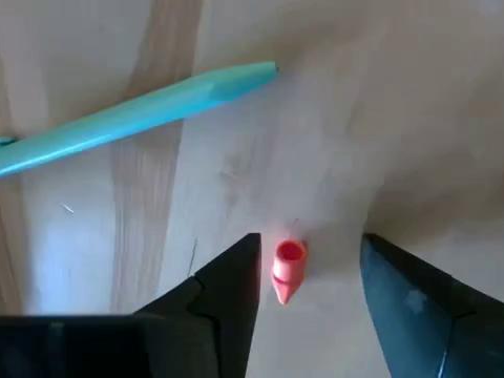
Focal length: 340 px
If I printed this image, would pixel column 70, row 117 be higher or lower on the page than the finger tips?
Higher.

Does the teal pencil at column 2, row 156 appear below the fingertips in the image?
No.

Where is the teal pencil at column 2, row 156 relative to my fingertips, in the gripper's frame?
Left by 10.1 cm, up by 2.9 cm and forward by 0.8 cm.

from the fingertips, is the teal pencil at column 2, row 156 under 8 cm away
No.

